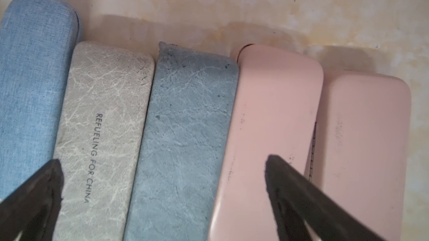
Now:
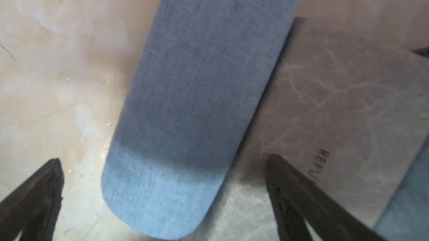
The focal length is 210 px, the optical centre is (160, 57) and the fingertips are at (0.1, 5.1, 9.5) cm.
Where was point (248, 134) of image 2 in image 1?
[60, 114]
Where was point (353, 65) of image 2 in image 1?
[102, 62]
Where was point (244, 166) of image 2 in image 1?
[59, 134]
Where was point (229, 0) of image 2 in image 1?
[27, 39]
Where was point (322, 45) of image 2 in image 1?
[84, 55]
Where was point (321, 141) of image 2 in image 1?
[97, 108]
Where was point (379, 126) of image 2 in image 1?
[123, 93]
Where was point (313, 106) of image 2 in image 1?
[88, 89]
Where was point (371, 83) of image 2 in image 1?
[113, 70]
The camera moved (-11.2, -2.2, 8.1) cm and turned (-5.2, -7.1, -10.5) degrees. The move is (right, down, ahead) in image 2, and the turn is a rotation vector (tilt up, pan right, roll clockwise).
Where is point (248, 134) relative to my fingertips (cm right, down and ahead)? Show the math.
Same point in image 1: (60, 114)
Lens distortion: small
Corrected for the turn = (60, 114) rotated by (5.2, 7.1, 10.5) degrees = (85, 76)
Shift in x = 85 - 248 = -163 px
Pixels from centre = 85 - 160 = -75 px
Depth = (focal length · move right - pixels from centre · move ahead) / shift = (210 · (-11.2) - (-75) · 8.1) / (-163) = (-2352 - (-607.5)) / (-163) = -1744.5 / (-163) = 10.7 cm
Right of the camera ≈ 4.5 cm
Down from the camera ≈ 3.7 cm
From the fingertips = (right, down, depth) - fingertips = (4.5, 3.7, 10.7) - (0.1, 5.1, 9.5) = (4.4, -1.4, 1.2) cm
Between the fingers? no
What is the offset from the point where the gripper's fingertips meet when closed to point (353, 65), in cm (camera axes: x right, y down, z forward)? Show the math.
Same point in image 1: (102, 62)
Lens distortion: small
Corrected for the turn = (102, 62) rotated by (5.2, 7.1, 10.5) degrees = (131, 35)
Shift in x = 131 - 353 = -222 px
Pixels from centre = 131 - 160 = -29 px
Depth = (focal length · move right - pixels from centre · move ahead) / shift = (210 · (-11.2) - (-29) · 8.1) / (-222) = (-2352 - (-234.9)) / (-222) = -2117.1 / (-222) = 9.5 cm
Right of the camera = (x - centre x) · depth / focal length = (353 - 160) · 9.5 / 210 = 8.7 cm
Down from the camera = (y - centre y) · depth / focal length = (65 - 57) · 9.5 / 210 = 0.4 cm
From the fingertips = (right, down, depth) - fingertips = (8.7, 0.4, 9.5) - (0.1, 5.1, 9.5) = (8.6, -4.7, 0.0) cm
Between the fingers? no
